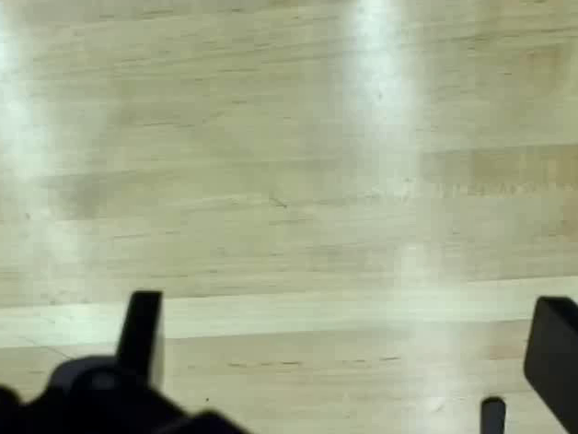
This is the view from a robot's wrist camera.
**What's the camera's distance to the dark fork handle seen at (491, 428)?**
43.0 centimeters, roughly.

**What distance is the spot at pixel (98, 240) from the camera at?**
37.2 centimeters, roughly.

**Find the depth of the spot at pixel (286, 23).**
It's roughly 34.7 centimeters from the lens.

**The spot at pixel (421, 201) is how far from the dark fork handle seen at (491, 428)?**
That's roughly 15.8 centimeters.

**Measure the straight-line distance from the spot at pixel (423, 129) to the spot at pixel (98, 240).**
Roughly 18.8 centimeters in a straight line.

**Determine whether the spot at pixel (421, 201) is positioned at a distance of less than 20 centimeters from the camera. Reply YES or NO.**
NO

